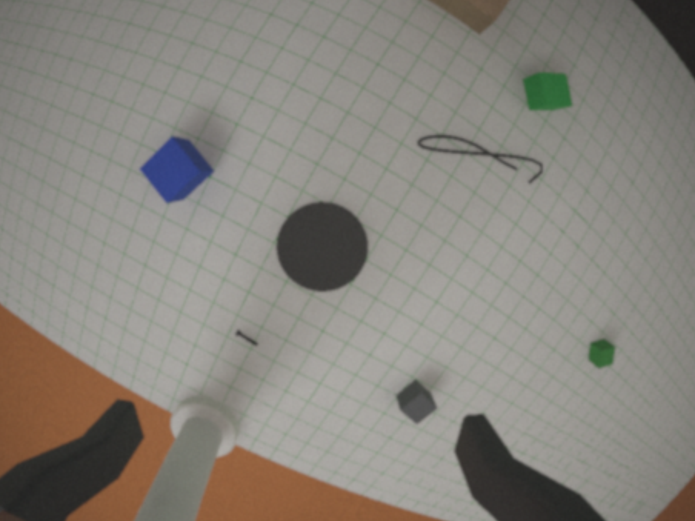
TCP correction for the block near (176, 169) (m)	left: 0.13; up: 0.09
TCP correction for the block near (548, 91) (m)	right: 0.22; up: 0.18
gripper advance to level with the block near (176, 169) (m)	0.23
fingertip-to-block near (415, 401) lateral offset (m)	right: 0.11
the block near (548, 91) depth along approach from fingertips (m)	0.24
the spot at pixel (372, 328) distance from viewpoint (m)	0.40
